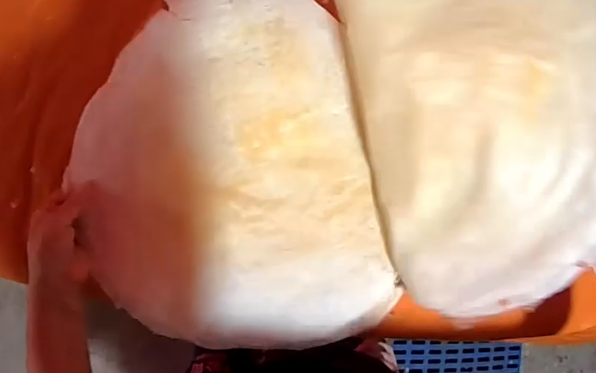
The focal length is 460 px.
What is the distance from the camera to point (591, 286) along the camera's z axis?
47.3cm

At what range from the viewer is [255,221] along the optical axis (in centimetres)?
42.5

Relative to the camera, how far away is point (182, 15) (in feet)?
1.364

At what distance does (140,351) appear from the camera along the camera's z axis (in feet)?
3.680

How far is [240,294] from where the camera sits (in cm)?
42.5

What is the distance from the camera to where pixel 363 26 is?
0.412 meters

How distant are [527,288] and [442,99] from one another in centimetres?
18.8

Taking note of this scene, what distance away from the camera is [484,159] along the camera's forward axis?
374 millimetres

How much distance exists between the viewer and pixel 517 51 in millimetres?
369

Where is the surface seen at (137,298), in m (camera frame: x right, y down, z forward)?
(-0.152, 0.107, 0.402)

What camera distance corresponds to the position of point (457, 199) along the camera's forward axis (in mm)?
389

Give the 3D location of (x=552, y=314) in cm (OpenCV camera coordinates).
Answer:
(30.6, 16.4, 47.8)

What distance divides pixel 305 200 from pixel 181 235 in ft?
0.401

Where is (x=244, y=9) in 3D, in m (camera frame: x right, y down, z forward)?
(-0.055, -0.174, 0.424)
